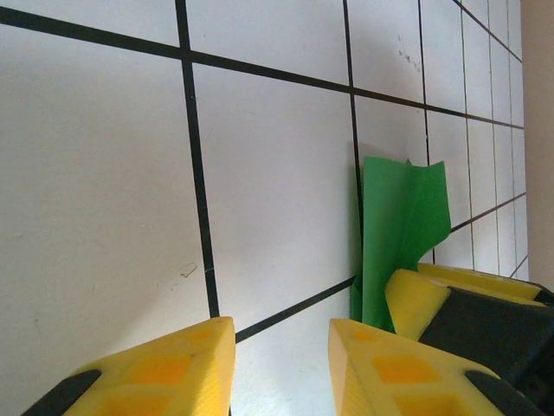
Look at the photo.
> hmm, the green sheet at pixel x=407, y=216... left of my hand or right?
Right
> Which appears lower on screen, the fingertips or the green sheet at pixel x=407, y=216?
The fingertips
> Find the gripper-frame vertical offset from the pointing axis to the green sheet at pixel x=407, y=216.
Down: 26 mm
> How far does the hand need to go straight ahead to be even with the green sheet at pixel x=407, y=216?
122 mm
